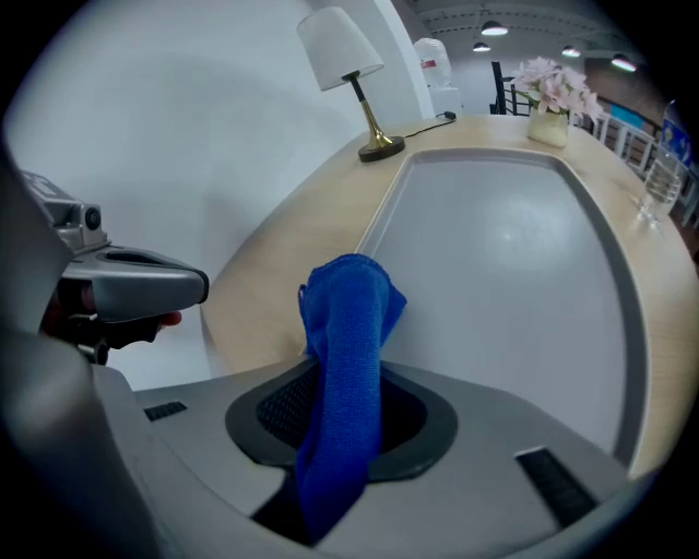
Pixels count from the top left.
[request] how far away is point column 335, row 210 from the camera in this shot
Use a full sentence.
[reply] Point column 335, row 210 is at a depth of 300 mm.
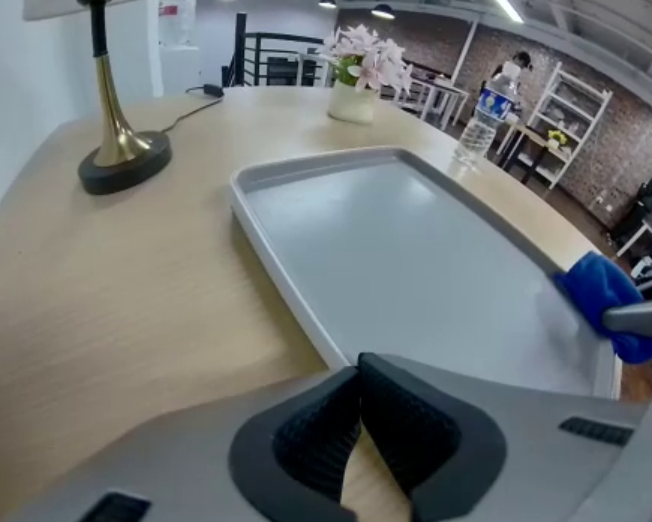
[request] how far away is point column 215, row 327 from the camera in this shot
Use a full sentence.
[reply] Point column 215, row 327 is at a depth of 145 mm.
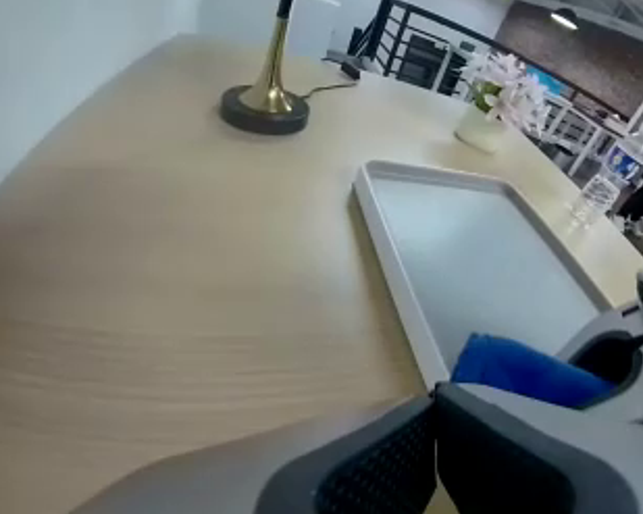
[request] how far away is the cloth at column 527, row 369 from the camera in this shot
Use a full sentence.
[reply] The cloth at column 527, row 369 is at a depth of 156 mm.
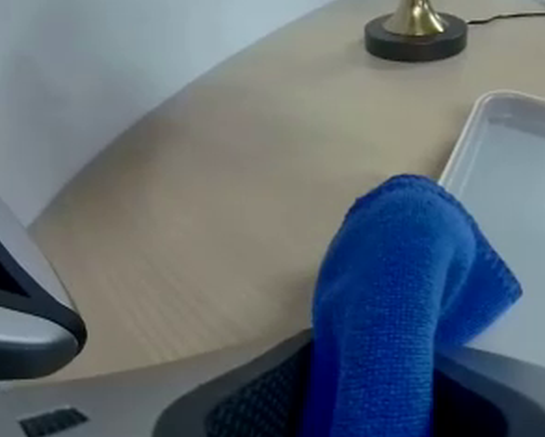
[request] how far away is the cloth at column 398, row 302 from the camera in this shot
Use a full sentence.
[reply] The cloth at column 398, row 302 is at a depth of 74 mm.
